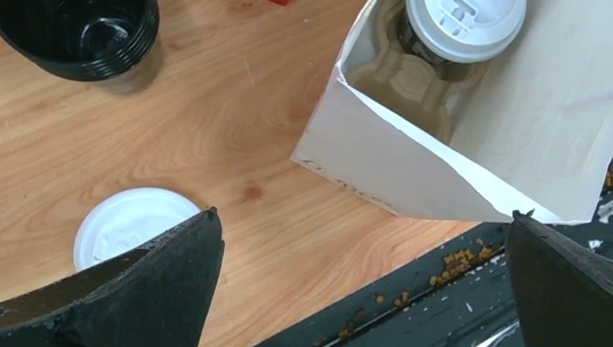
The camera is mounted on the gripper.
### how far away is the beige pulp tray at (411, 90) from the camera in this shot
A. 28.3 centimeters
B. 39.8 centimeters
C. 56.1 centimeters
B.

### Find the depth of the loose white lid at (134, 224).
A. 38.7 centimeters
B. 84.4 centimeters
A.

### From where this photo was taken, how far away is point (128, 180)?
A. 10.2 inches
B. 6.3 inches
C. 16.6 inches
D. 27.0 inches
C.

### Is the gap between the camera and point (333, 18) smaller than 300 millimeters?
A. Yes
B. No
B.

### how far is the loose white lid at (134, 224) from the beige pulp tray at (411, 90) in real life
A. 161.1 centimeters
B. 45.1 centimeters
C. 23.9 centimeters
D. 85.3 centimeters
C.

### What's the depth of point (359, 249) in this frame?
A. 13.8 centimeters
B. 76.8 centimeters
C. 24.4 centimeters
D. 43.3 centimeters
D.

